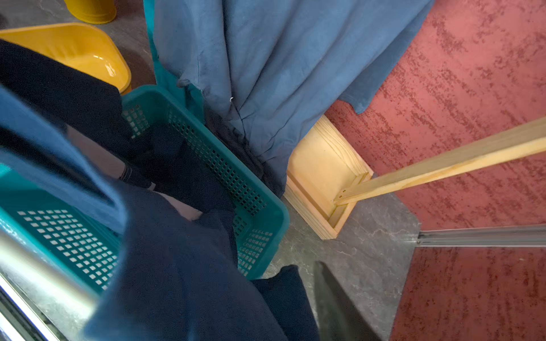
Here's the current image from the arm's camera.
Taking depth into account, what's the distance between the spot at pixel (304, 57) and the spot at pixel (231, 205)?
(a) 29.4 cm
(b) 54.2 cm
=> a
For this image, determine the depth of the spot at pixel (397, 258).
(a) 103.2 cm
(b) 191.5 cm
(c) 55.6 cm
=> c
Tell me the distance from the camera to the spot at pixel (370, 29).
(a) 135.3 cm
(b) 65.0 cm
(c) 31.2 cm
(d) 281.6 cm
=> c
dist the spot at pixel (483, 282) to the spot at pixel (370, 29)?
(a) 97.7 cm
(b) 59.6 cm
=> b
Let me know the depth of the spot at pixel (304, 57).
(a) 33.8 cm
(b) 68.8 cm
=> a
What's the depth of the spot at pixel (231, 205) in this frame?
(a) 11.4 cm
(b) 21.1 cm
(c) 39.2 cm
=> c
